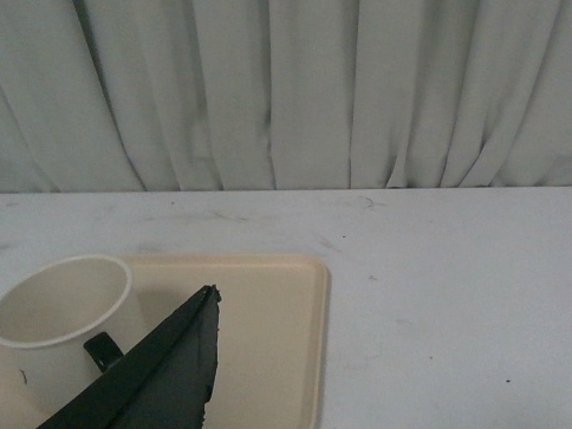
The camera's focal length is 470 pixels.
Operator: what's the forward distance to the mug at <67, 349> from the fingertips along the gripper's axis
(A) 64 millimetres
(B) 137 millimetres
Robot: B
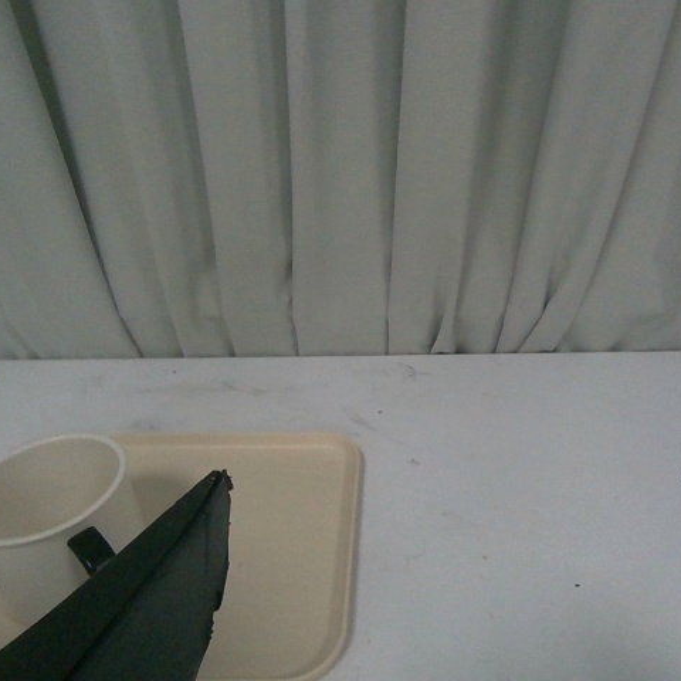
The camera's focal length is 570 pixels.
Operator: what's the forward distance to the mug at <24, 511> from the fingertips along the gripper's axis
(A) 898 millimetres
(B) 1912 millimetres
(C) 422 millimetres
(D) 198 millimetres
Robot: D
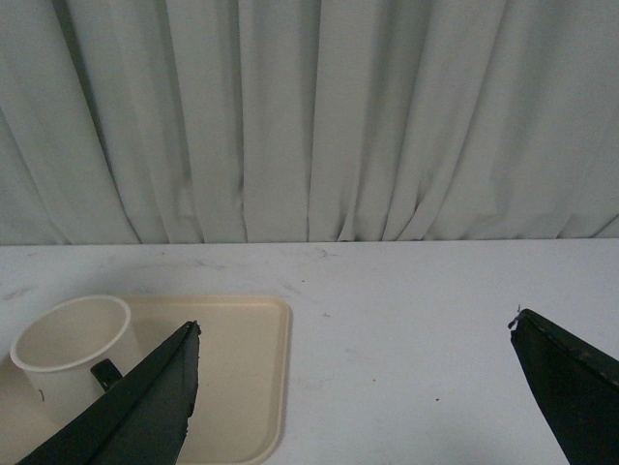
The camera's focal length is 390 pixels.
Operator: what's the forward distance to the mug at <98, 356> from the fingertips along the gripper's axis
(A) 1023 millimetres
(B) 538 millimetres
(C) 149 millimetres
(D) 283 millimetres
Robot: C
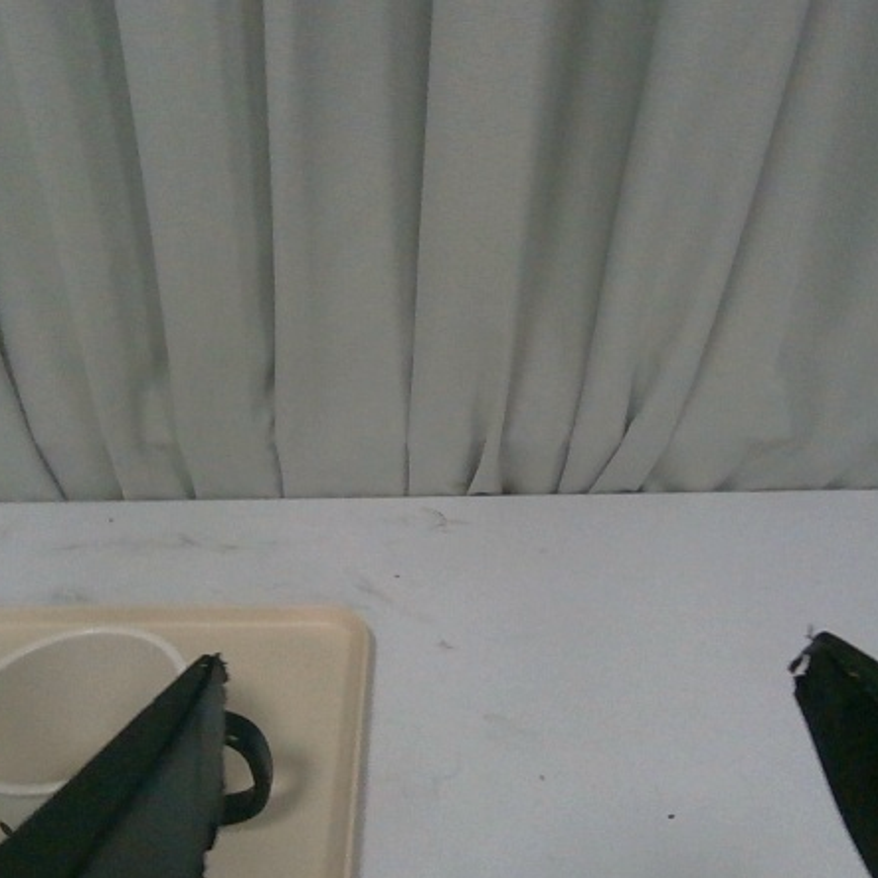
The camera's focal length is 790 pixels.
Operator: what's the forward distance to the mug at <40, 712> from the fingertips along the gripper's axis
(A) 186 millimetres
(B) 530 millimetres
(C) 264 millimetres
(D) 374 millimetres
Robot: A
